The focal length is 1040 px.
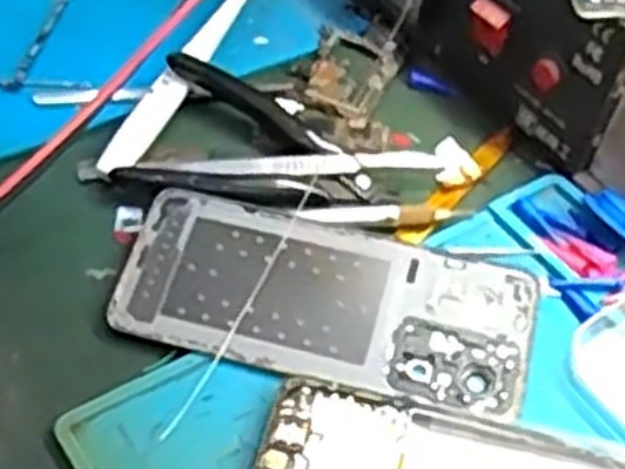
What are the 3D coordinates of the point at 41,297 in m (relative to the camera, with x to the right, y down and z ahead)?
(-0.105, 0.025, 0.397)

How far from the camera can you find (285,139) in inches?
18.65

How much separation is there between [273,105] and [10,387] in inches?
7.33

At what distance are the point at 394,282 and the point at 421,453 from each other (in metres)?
0.075

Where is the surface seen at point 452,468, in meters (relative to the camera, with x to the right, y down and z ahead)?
(0.048, 0.081, 0.359)

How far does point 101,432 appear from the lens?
0.361m

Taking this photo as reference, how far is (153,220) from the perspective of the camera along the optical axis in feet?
1.387

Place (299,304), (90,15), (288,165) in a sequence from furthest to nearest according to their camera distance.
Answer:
(90,15) → (288,165) → (299,304)

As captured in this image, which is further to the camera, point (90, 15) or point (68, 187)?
point (90, 15)

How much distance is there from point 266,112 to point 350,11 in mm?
93

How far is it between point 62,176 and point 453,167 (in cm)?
17.3

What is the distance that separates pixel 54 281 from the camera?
0.402m

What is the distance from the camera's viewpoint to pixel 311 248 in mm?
418

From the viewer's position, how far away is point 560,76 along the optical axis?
0.442 m

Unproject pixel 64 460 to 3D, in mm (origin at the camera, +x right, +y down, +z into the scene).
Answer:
(-88, 80, 358)

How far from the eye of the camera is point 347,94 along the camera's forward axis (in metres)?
0.500

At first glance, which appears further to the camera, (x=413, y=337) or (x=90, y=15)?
(x=90, y=15)

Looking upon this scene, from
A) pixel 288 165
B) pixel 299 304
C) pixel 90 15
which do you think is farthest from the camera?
pixel 90 15

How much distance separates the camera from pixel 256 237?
41.8 cm

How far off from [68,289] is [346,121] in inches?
6.14

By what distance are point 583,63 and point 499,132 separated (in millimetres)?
61

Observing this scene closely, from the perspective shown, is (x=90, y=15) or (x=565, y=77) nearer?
(x=565, y=77)

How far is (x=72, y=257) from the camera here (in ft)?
1.355
